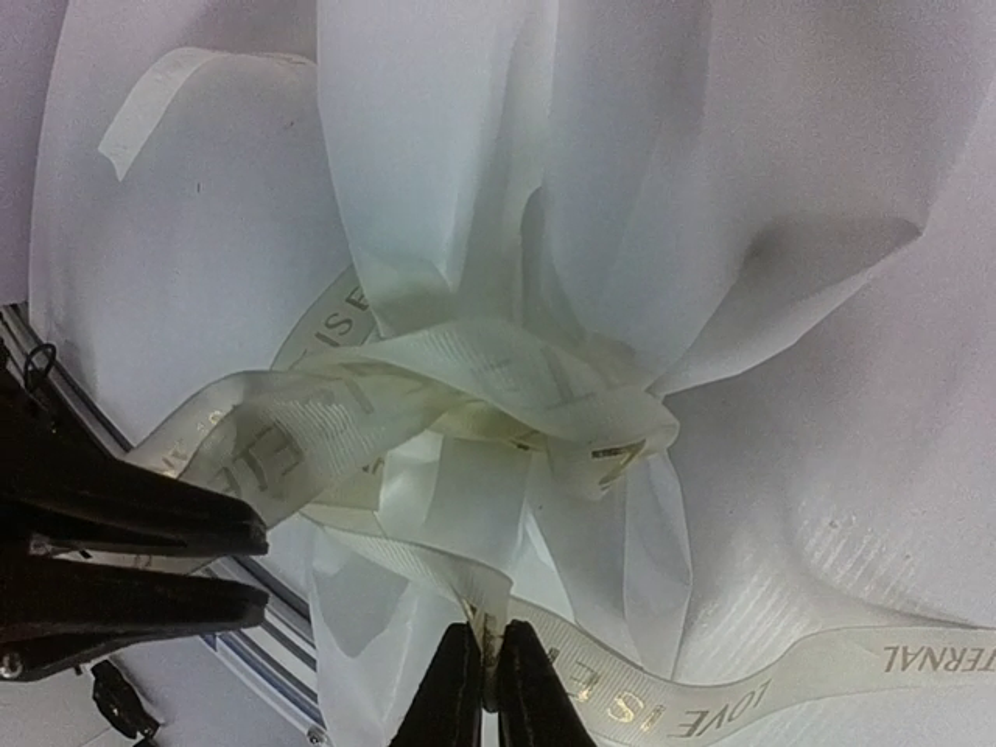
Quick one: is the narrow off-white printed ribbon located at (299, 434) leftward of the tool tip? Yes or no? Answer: yes
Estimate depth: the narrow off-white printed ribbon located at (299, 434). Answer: 9.8 cm
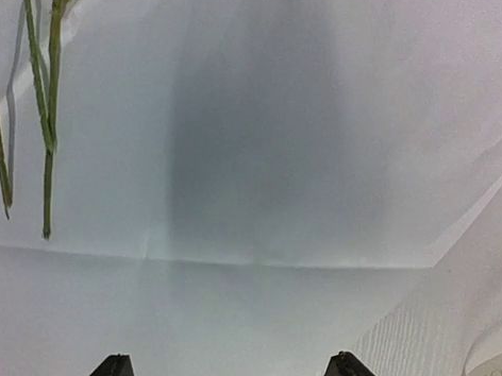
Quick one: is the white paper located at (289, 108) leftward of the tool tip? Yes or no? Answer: no
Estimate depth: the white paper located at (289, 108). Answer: 18.5 cm
